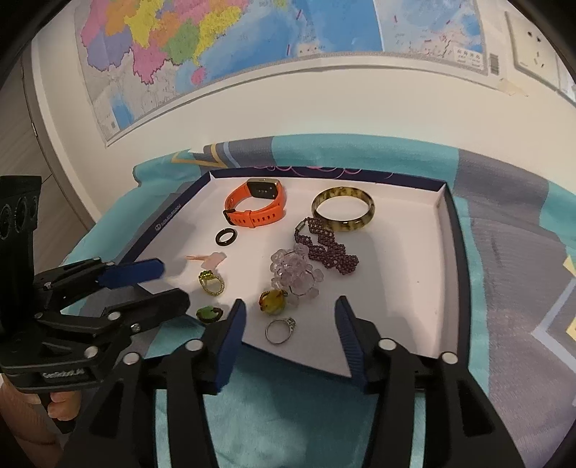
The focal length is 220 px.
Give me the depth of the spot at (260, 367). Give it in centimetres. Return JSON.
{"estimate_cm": 12.7}
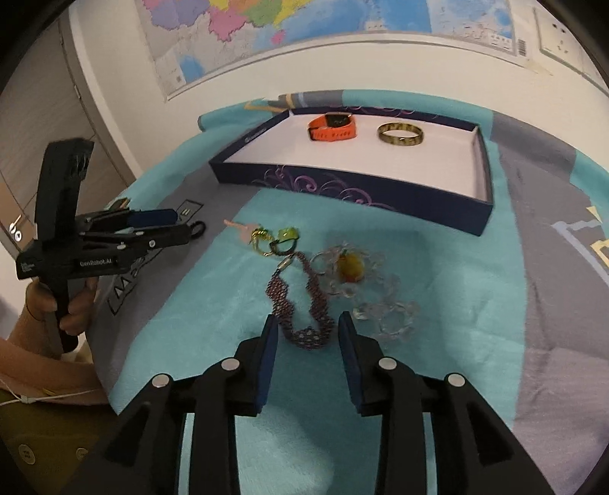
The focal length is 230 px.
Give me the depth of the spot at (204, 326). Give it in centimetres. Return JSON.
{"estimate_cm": 14.7}
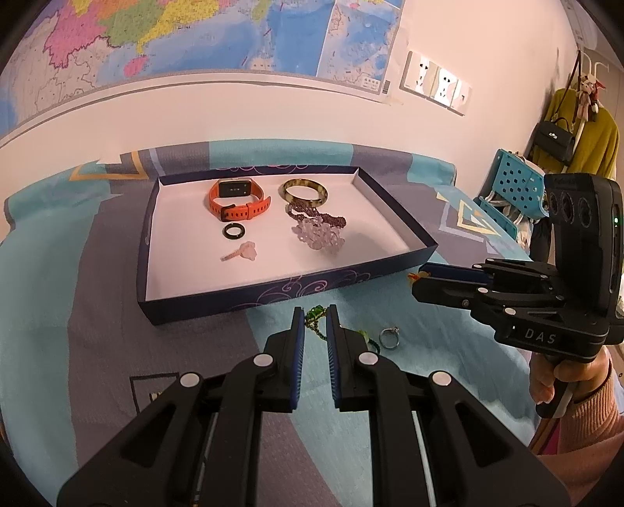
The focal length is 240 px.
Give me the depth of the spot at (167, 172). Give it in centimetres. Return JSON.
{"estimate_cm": 29.5}
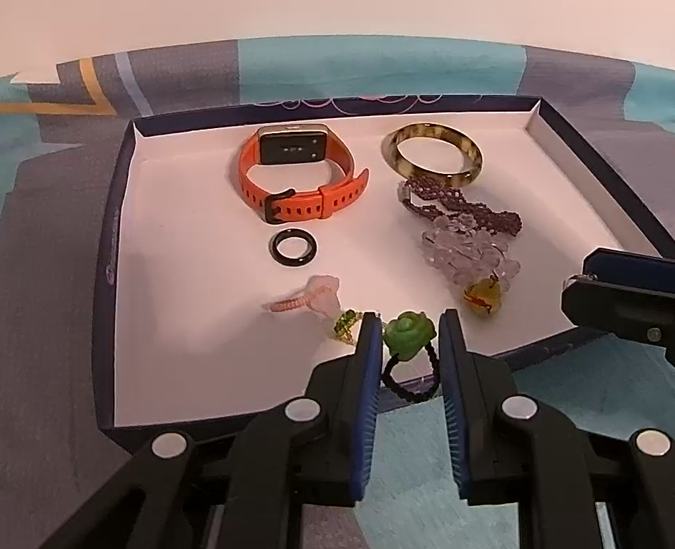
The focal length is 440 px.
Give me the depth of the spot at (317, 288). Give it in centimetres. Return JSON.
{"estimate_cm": 19.7}
